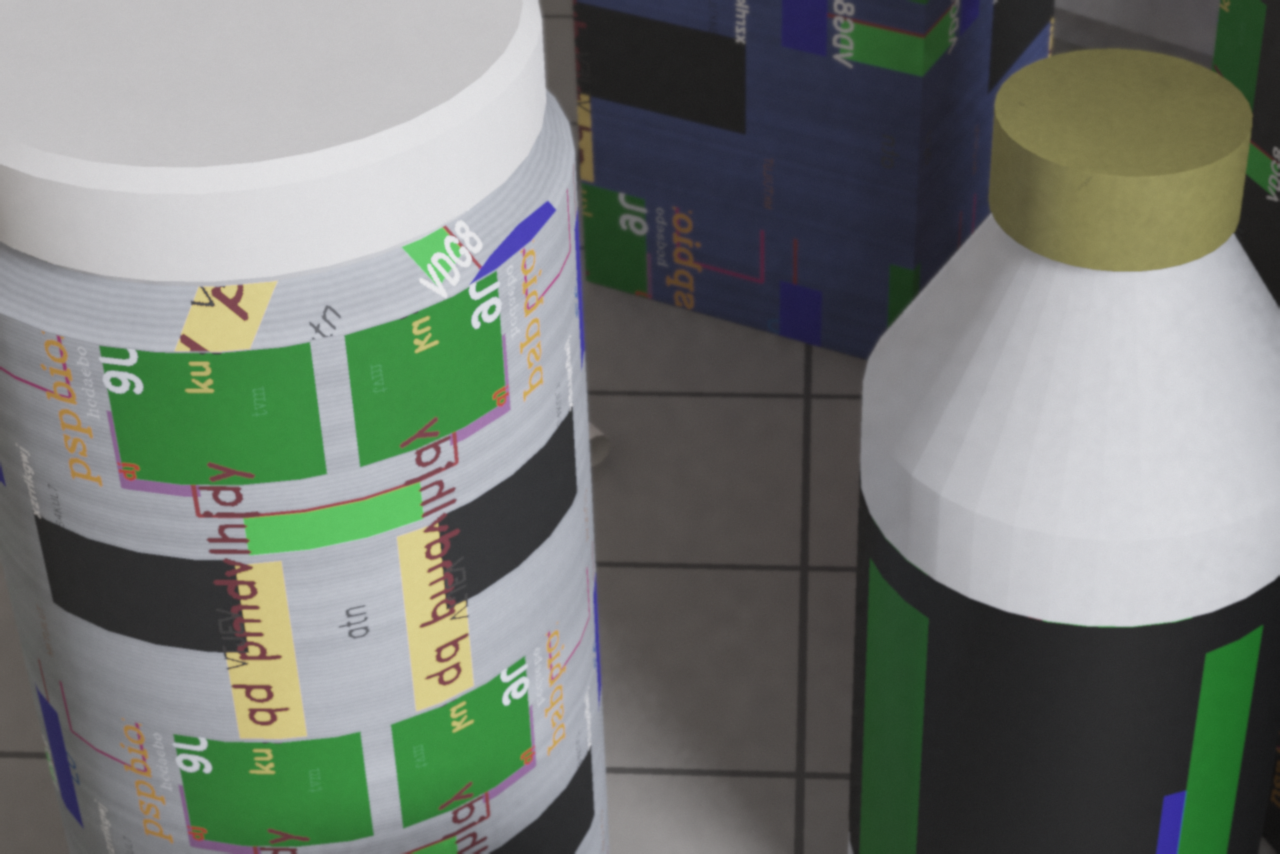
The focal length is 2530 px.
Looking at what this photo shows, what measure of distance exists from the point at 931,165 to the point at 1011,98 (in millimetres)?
166

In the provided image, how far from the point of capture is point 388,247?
27.6 cm

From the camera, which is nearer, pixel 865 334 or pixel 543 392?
pixel 543 392

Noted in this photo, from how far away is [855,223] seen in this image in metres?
0.475

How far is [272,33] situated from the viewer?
28.8 centimetres

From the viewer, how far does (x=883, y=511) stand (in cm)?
32.2

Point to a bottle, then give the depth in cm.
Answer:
(1077, 493), 30.0 cm

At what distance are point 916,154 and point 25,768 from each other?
189 millimetres

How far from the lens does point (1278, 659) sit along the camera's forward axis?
0.327 meters

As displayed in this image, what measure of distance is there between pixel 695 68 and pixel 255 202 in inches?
8.55

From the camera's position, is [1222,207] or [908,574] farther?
[908,574]

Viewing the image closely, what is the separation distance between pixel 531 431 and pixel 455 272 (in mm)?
29

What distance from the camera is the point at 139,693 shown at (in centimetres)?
30.8

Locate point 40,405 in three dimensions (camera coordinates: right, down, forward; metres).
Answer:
(-0.068, -0.002, 0.285)

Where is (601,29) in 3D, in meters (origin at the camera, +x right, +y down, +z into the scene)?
(-0.007, -0.075, 0.479)

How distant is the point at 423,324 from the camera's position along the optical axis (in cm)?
28.0

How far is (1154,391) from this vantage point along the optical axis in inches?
11.76
